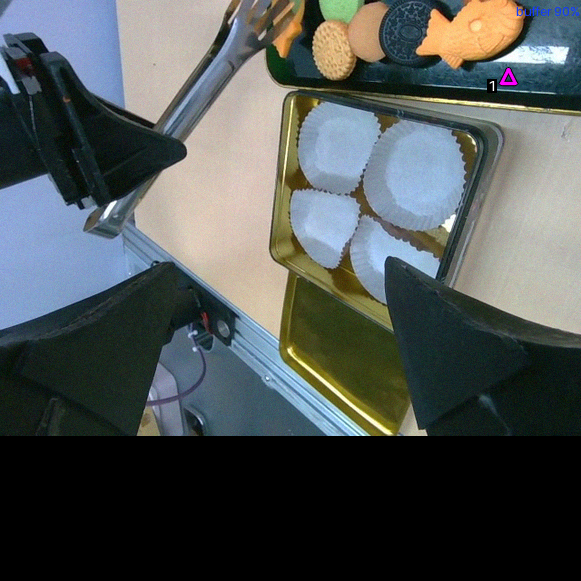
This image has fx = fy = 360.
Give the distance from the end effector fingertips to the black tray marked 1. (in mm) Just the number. 209
